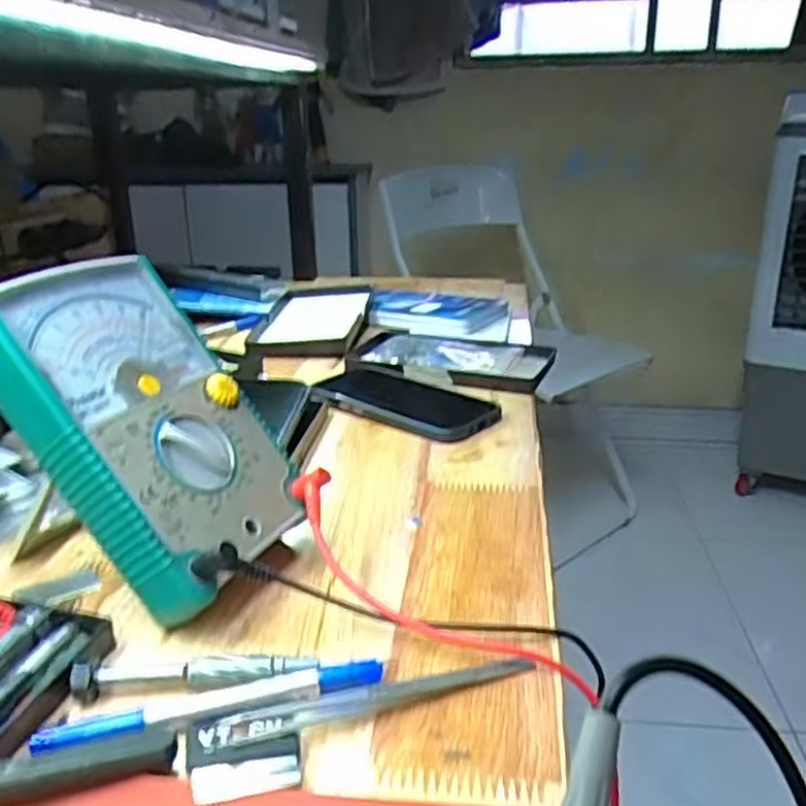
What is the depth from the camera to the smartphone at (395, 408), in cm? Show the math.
Opposite edges: (327, 379), (485, 429)
Actual span across the line of sight ≈ 13.1 cm
Span in the image = √((485 − 327)² + (429 − 379)²) = 166 px
Focal length ≈ 770 px
Depth = focal length × actual span / span in the image = 770 × 13.1 / 166 = 60.8 cm
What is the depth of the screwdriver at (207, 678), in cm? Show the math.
Opposite edges: (69, 675), (318, 666)
Actual span across the line of sight ≈ 10.1 cm
Span in the image = √((318 − 69)² + (675 − 666)²) = 249 px
Depth = focal length × actual span / span in the image = 770 × 10.1 / 249 = 31.2 cm
